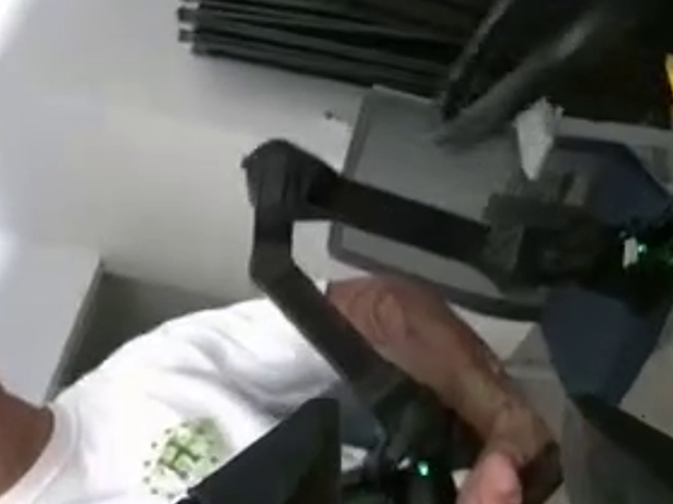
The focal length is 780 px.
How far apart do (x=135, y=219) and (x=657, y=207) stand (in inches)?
120.44

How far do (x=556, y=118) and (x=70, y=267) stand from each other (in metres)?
2.768

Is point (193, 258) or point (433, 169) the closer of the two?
point (433, 169)

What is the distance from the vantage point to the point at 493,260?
74.8 cm

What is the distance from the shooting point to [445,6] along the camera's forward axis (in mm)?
525

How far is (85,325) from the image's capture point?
3708mm

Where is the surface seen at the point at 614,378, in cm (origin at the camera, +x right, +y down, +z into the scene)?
(57.3, 26.0, 156.3)

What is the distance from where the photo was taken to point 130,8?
3.283 meters

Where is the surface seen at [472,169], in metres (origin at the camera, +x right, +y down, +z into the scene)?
(0.326, -0.195, 1.855)

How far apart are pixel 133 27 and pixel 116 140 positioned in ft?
1.536

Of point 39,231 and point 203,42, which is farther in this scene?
point 39,231

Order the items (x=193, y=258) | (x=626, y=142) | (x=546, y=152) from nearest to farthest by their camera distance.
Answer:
(x=546, y=152) < (x=626, y=142) < (x=193, y=258)

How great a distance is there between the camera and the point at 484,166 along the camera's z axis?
1.840 m

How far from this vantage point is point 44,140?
3277 millimetres

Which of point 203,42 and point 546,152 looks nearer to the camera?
point 546,152

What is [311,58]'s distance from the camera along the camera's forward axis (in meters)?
3.049

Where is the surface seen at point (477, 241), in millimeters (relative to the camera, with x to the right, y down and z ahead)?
(137, -10, 748)

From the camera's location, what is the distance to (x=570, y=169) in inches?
63.16

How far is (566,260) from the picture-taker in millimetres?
727

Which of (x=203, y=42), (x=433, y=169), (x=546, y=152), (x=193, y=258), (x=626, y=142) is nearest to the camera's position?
(x=546, y=152)

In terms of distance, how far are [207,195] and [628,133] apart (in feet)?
6.786

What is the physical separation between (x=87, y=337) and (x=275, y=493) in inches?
151.34

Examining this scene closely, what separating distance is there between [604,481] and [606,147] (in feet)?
5.442
